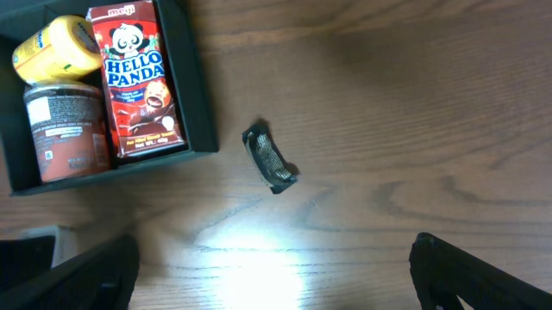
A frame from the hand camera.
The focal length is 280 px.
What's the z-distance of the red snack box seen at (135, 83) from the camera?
25.6 cm.

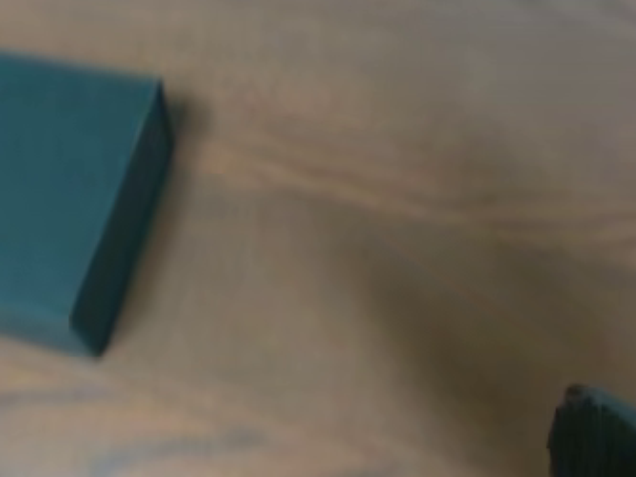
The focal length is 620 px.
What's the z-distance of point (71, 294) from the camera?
34.4 cm.

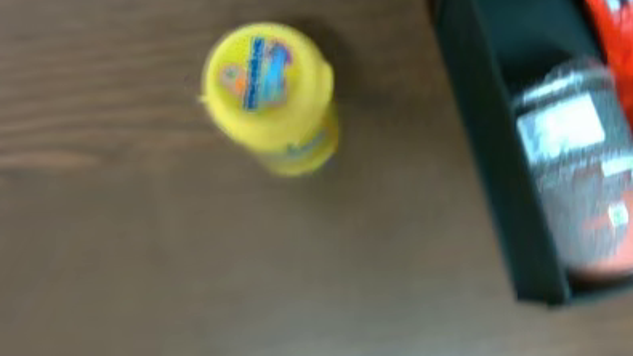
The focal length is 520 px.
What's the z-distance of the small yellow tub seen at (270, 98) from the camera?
23.9 cm.

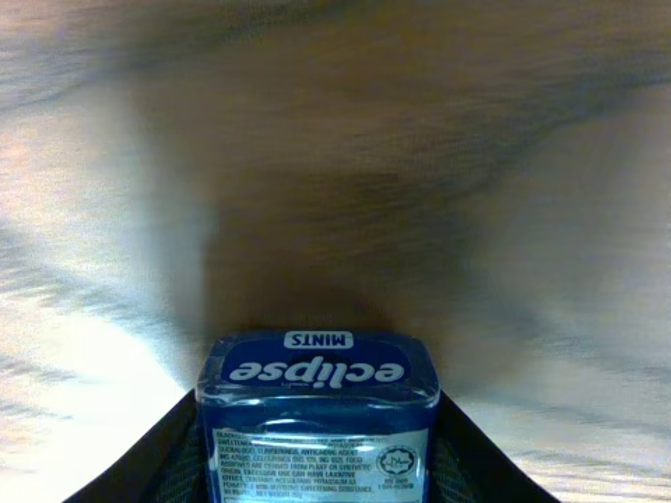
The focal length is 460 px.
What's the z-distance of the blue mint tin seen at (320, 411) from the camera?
6.9 cm.

